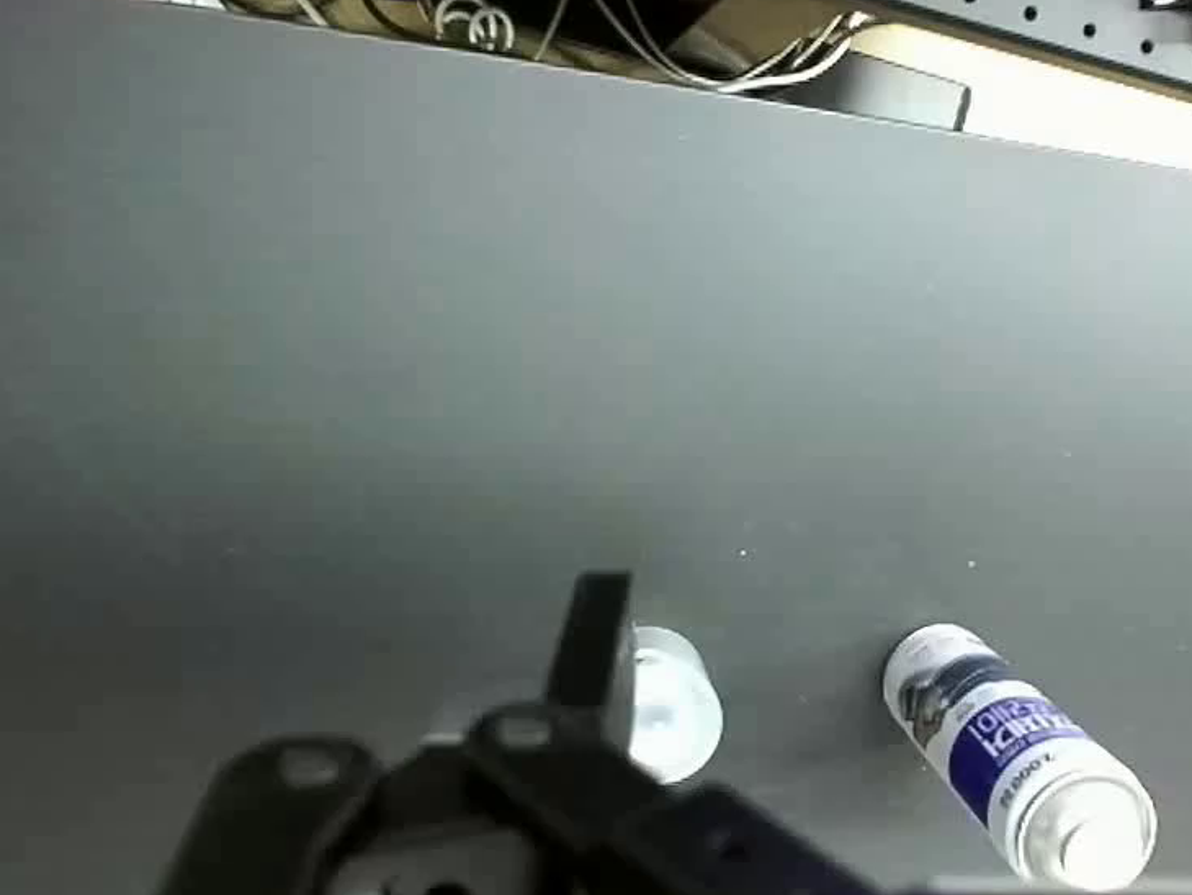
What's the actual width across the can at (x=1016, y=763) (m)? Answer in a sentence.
Width-wise, the can at (x=1016, y=763) comes in at 0.059 meters.
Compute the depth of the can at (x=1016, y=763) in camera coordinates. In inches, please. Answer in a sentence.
The distance from the camera to the can at (x=1016, y=763) is 19.3 inches.
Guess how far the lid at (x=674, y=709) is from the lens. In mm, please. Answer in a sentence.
In camera coordinates, the lid at (x=674, y=709) has a depth of 540 millimeters.
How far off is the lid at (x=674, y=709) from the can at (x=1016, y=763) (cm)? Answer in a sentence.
The 3D distance between the can at (x=1016, y=763) and the lid at (x=674, y=709) comes to 15.1 centimeters.
